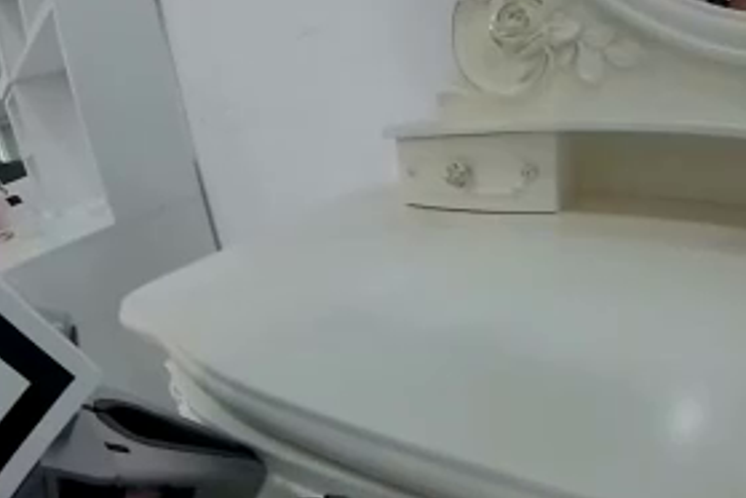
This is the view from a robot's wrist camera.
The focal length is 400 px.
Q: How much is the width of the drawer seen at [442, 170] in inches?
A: 2.8
